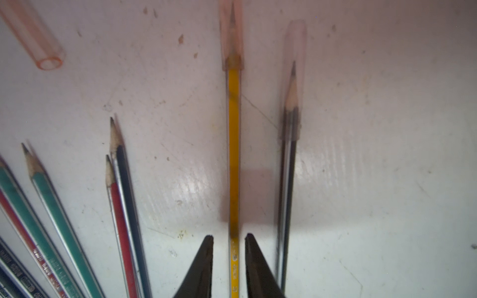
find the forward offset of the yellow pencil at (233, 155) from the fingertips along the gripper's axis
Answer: 0.8 in
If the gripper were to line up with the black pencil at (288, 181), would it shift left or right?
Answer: Right
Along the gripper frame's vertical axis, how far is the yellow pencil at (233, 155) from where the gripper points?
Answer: Up 1.7 in
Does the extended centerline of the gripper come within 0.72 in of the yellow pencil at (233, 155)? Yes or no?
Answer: No
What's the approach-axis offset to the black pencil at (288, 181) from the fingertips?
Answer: 0.7 in
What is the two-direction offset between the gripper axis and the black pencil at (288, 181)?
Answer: Right 1.3 in, then up 1.1 in
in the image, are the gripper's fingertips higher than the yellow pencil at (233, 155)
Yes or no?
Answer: No
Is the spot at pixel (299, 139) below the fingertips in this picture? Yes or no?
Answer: No
